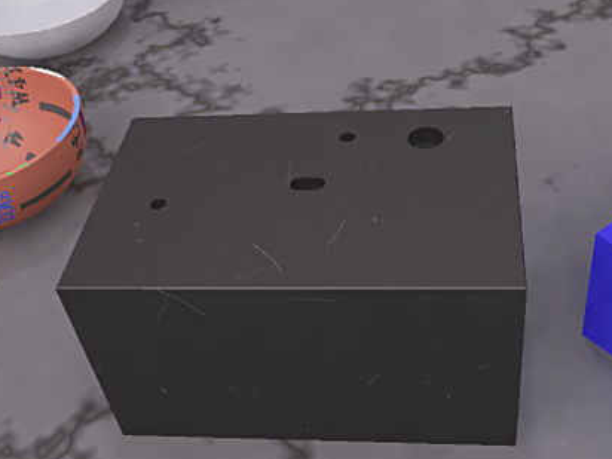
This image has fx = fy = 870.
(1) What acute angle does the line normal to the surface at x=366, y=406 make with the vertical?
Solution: 90 deg
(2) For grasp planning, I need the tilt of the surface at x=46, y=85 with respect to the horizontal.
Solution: 86 deg
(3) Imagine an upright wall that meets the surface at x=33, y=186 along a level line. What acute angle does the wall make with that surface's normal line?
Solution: 81 deg
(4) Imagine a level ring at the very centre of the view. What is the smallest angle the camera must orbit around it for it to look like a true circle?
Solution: 49 deg
